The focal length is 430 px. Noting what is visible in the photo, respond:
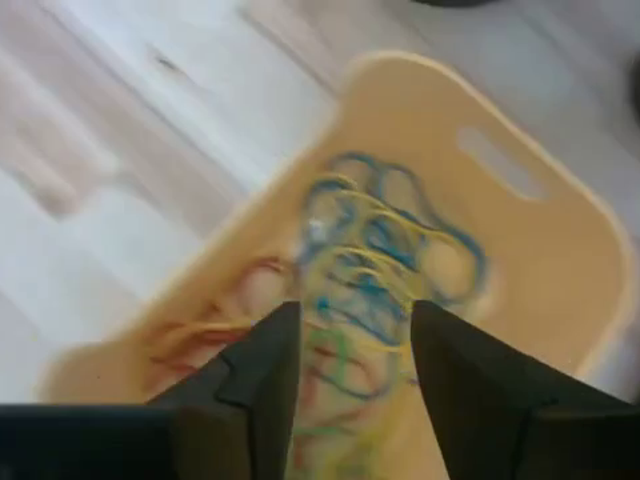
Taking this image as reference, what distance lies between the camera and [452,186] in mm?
235

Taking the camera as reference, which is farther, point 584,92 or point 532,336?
point 584,92

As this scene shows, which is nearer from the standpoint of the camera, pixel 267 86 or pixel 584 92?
pixel 267 86

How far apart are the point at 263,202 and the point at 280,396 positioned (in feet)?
0.56

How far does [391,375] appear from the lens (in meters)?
0.22

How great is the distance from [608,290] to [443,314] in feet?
0.40

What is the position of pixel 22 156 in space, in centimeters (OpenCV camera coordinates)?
(-15.9, -4.4, 22.7)

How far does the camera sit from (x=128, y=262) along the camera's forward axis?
22.4 centimetres

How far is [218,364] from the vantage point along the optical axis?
7.0 centimetres

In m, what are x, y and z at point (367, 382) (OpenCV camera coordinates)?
(0.024, 0.074, 0.222)

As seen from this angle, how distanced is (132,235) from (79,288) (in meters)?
0.04

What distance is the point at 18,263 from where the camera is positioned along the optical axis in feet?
0.71

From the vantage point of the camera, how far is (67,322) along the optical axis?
8.47 inches

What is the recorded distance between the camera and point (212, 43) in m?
0.25

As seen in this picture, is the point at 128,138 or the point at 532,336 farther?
the point at 128,138

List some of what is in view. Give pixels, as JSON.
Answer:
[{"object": "rubber bands", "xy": [362, 286]}]

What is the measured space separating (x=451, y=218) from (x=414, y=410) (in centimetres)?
10.6

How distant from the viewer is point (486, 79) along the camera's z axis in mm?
269
